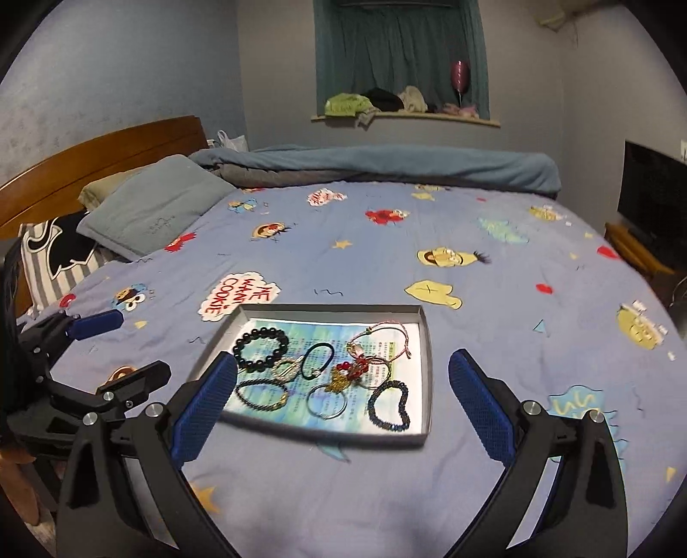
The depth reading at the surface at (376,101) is 1.859 m.
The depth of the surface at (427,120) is 1.796 m.
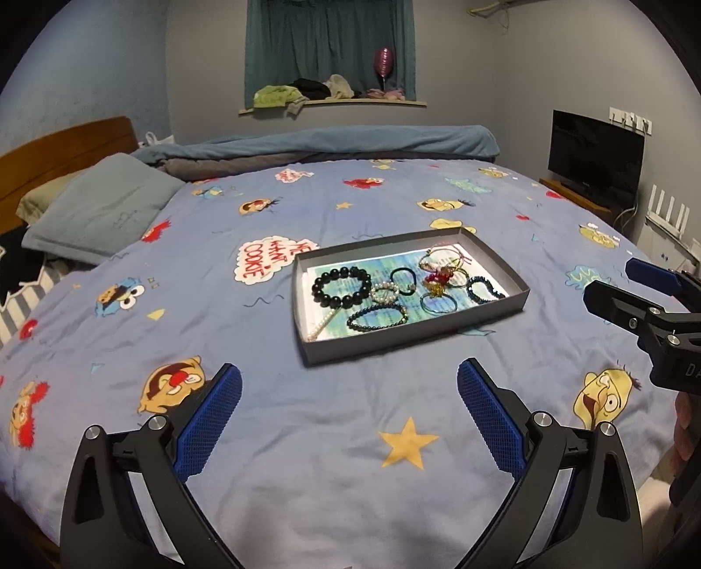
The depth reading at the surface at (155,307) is 0.351 m.
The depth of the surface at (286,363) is 0.282 m.
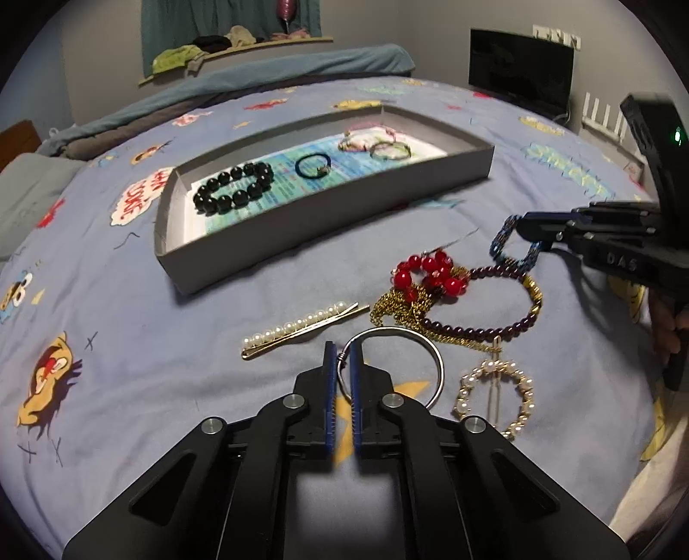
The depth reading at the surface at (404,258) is 0.154 m.
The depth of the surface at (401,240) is 0.166 m.
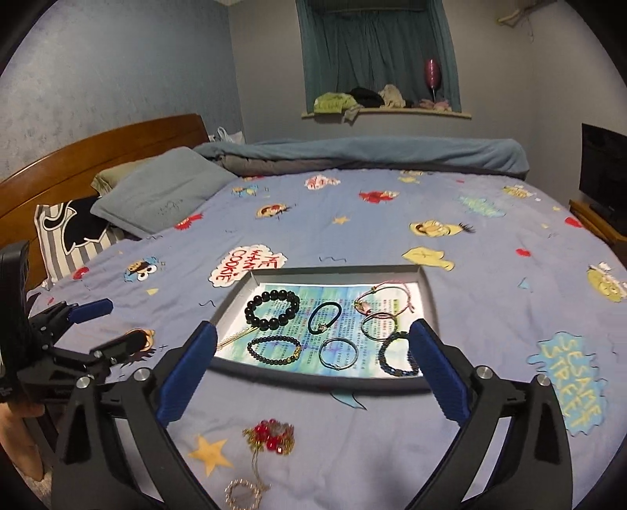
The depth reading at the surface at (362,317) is 0.321 m.
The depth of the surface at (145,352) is 0.301 m.
